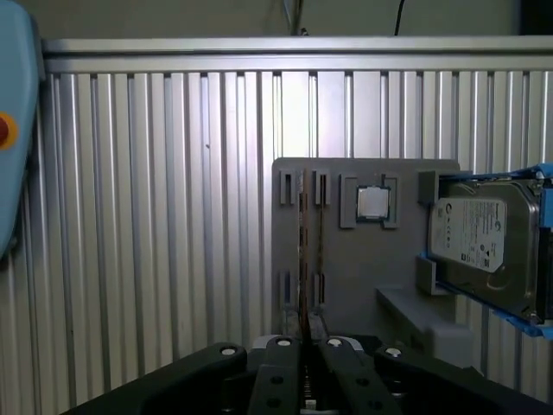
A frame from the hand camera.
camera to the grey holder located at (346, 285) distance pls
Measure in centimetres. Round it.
I'd say 38 cm.
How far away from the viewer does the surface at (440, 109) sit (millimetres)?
About 373 mm from the camera.
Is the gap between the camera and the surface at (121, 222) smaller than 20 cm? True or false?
False.
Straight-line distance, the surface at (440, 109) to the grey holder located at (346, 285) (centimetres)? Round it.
Just about 22 cm.
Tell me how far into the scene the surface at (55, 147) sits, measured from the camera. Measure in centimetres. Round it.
37 cm or so.
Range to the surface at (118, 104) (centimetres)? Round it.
37 cm.
